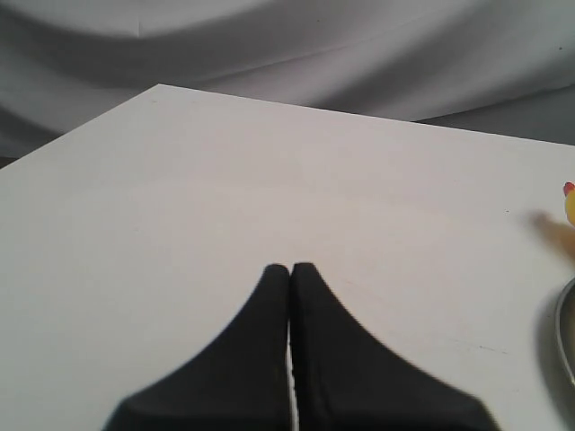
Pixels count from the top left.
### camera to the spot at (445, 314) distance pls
approx. 351 mm

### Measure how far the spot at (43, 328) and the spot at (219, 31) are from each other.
approx. 762 mm

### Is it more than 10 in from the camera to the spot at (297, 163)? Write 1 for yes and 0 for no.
1

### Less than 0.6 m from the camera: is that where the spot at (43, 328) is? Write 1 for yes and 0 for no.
1

